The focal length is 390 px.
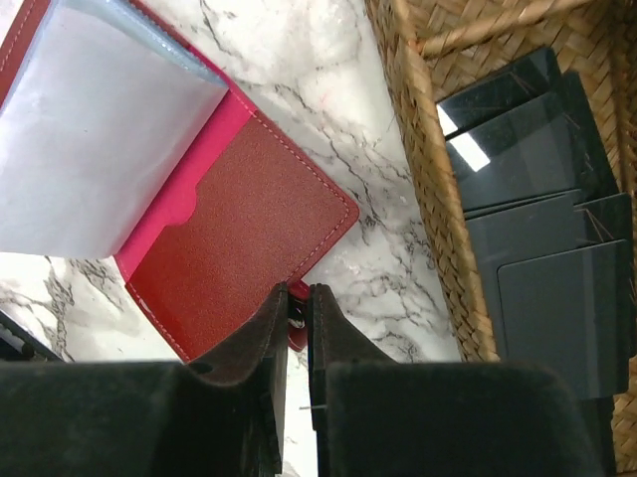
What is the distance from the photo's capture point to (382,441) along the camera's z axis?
3.0 cm

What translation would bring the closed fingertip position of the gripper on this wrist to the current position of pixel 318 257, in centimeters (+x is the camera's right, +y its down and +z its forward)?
(0.4, -1.3, 0.1)

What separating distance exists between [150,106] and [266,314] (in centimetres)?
10.2

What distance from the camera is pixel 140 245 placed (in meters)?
0.174

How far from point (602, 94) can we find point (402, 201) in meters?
0.089

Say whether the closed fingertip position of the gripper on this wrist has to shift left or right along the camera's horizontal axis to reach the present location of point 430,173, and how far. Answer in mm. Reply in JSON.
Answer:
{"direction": "right", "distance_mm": 40}

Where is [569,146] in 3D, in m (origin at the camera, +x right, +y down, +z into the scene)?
(0.099, -0.038, 0.155)

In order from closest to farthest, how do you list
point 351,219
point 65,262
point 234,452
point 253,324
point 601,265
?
point 234,452
point 253,324
point 351,219
point 601,265
point 65,262

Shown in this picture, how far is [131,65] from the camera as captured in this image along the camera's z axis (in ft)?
0.493

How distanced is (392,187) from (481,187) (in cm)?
3.7

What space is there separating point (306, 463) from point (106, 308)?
15.0 cm

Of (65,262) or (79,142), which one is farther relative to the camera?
(65,262)

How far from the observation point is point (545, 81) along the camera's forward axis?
150 mm

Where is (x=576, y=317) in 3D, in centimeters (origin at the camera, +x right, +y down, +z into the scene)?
(11.9, 3.6, 18.0)

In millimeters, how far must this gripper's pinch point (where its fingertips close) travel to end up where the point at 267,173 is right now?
49

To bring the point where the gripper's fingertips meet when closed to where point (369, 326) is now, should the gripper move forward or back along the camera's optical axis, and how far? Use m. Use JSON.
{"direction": "forward", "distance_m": 0.053}

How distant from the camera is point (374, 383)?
3.2 centimetres

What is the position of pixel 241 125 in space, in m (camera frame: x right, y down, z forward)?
(-0.032, -0.047, 0.157)

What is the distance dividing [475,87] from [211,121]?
0.108m

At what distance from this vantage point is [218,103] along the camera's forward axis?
0.530 feet

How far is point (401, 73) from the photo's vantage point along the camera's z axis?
0.113 m

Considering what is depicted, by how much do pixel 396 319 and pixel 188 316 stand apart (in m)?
0.101

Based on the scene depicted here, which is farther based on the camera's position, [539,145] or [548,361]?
[548,361]

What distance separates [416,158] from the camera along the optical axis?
0.134 meters

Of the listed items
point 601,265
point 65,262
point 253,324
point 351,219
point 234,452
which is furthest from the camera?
point 65,262

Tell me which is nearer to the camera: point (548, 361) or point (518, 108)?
point (518, 108)

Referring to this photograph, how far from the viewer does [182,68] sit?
0.154m
